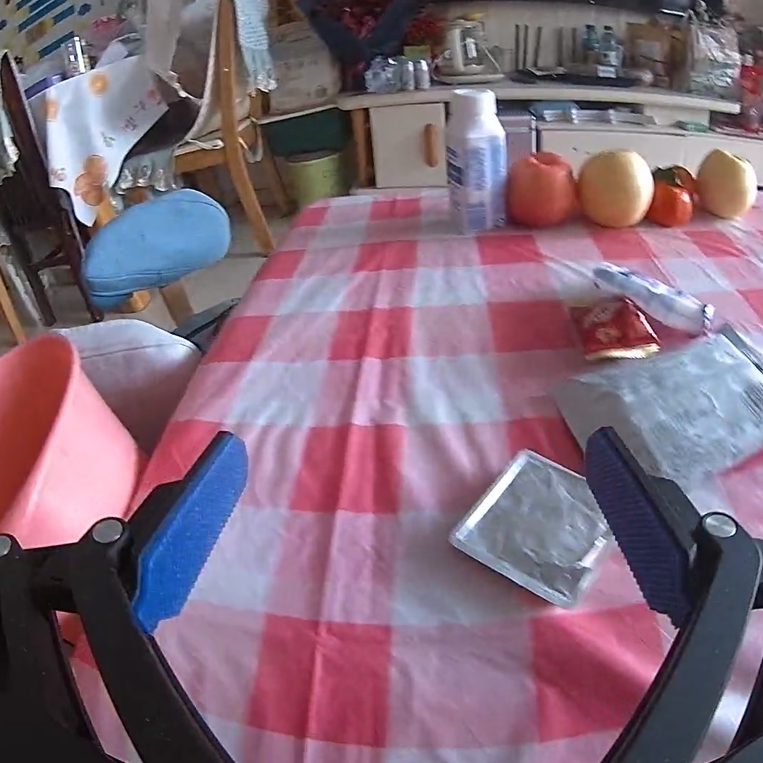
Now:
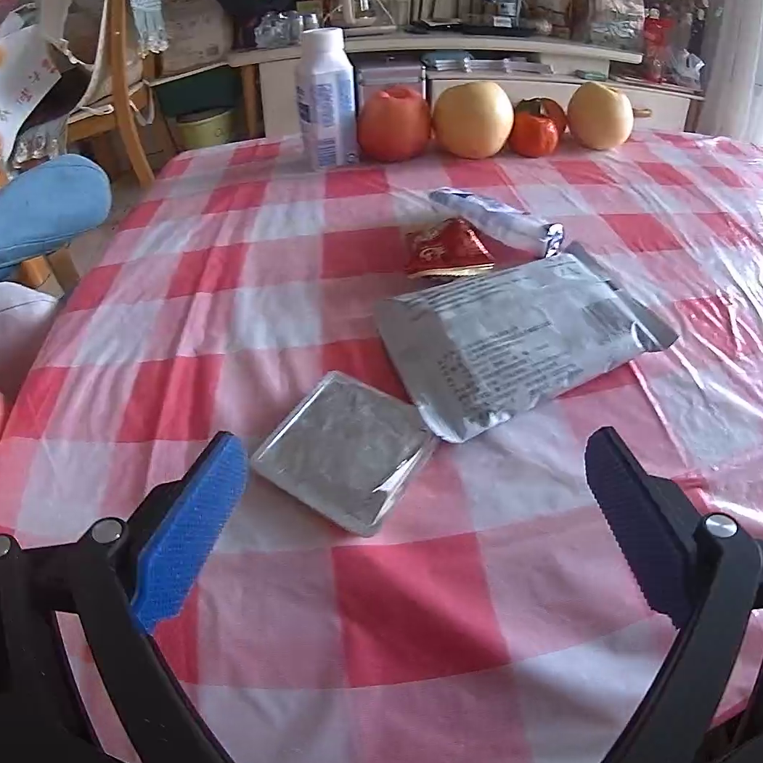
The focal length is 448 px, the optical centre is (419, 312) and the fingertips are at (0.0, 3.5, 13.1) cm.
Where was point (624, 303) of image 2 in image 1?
out of view
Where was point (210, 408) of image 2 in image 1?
[397, 481]
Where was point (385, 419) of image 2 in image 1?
[580, 499]
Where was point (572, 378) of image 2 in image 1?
[734, 458]
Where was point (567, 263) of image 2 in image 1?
[723, 346]
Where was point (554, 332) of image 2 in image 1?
[719, 416]
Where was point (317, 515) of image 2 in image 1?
[521, 590]
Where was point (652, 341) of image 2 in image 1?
out of view
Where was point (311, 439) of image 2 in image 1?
[511, 518]
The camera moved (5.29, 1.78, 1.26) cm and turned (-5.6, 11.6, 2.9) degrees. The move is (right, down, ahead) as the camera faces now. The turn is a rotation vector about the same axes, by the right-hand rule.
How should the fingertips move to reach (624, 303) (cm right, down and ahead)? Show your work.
In image 1: out of view, so can't triangulate
Estimated depth: about 23.4 cm
Right of the camera: about 11.6 cm
Down from the camera: about -0.5 cm
Offset = (right, down, depth) - fingertips = (11.6, -0.5, 23.4) - (0.0, 3.5, 13.1) = (11.6, -4.0, 10.3) cm
Would the fingertips close on that exact spot? no
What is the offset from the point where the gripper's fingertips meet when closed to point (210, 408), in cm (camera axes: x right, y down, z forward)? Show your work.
In image 1: (397, 481)
Lens distortion: too large to triangulate
Estimated depth: about 20.1 cm
Right of the camera: about -10.4 cm
Down from the camera: about 4.8 cm
Offset = (right, down, depth) - fingertips = (-10.4, 4.8, 20.1) - (0.0, 3.5, 13.1) = (-10.4, 1.3, 7.0) cm
Would the fingertips close on that exact spot? no
